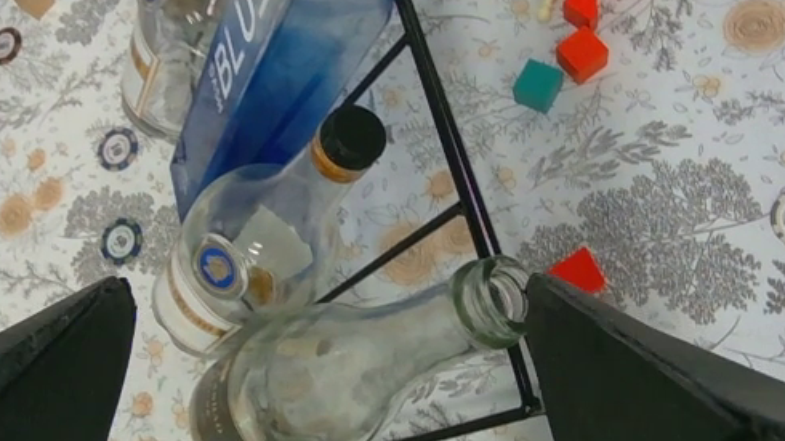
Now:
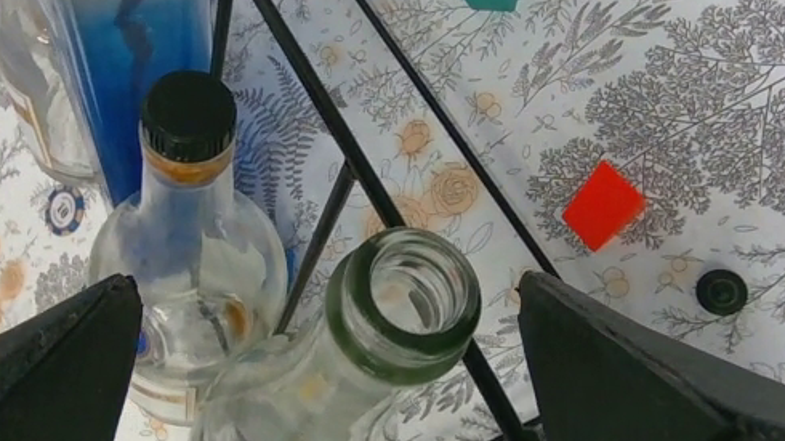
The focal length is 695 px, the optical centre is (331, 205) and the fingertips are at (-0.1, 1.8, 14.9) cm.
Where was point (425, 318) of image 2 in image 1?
[509, 311]
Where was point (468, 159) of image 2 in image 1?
[481, 215]
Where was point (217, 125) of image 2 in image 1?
[373, 150]
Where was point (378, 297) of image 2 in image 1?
[487, 292]
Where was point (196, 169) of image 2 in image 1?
[344, 173]
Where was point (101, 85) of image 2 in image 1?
[259, 84]
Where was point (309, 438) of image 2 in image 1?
[373, 373]
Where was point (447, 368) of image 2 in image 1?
[512, 343]
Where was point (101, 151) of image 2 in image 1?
[229, 130]
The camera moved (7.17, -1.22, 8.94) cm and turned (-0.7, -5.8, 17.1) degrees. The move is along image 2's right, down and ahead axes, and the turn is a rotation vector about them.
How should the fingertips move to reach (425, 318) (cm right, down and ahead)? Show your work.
Match in image 1: (509, 311)
Lens distortion: small
With the camera's turn undone = (509, 311) rotated by (0.7, 5.8, -17.1) degrees = (608, 236)
Parallax in x = 608 − 425 = 183 px
Pixels from centre = 608 − 331 = 277 px
Depth = (focal length × move right − pixels from centre × move ahead) / parallax = (695 × 7.17 − 277 × 8.94) / 183 = (4983.15 − 2476.38) / 183 = 2506.77 / 183 = 13.7 cm
Right of the camera = (x − centre x) × depth / focal length = (425 − 331) × 13.7 / 695 = 1.9 cm
Down from the camera = (y − centre y) × depth / focal length = (318 − 205) × 13.7 / 695 = 2.2 cm
From the fingertips = (right, down, depth) − fingertips = (1.9, 2.2, 13.7) − (-0.1, 1.8, 14.9) = (2.0, 0.4, -1.2) cm
Is that point where the fingertips would close? yes
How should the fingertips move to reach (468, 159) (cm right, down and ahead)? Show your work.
Match in image 1: (481, 215)
Lens distortion: small
With the camera's turn undone = (481, 215) rotated by (0.7, 5.8, -17.1) degrees = (550, 150)
Parallax in x = 550 − 468 = 82 px
Pixels from centre = 550 − 331 = 219 px
Depth = (focal length × move right − pixels from centre × move ahead) / parallax = (695 × 7.17 − 219 × 8.94) / 82 = (4983.15 − 1957.86) / 82 = 3025.29 / 82 = 36.9 cm
Right of the camera = (x − centre x) × depth / focal length = (468 − 331) × 36.9 / 695 = 7.3 cm
Down from the camera = (y − centre y) × depth / focal length = (159 − 205) × 36.9 / 695 = -2.4 cm
From the fingertips = (right, down, depth) − fingertips = (7.3, -2.4, 36.9) − (-0.1, 1.8, 14.9) = (7.4, -4.2, 22.0) cm
Is that point where the fingertips would close? no
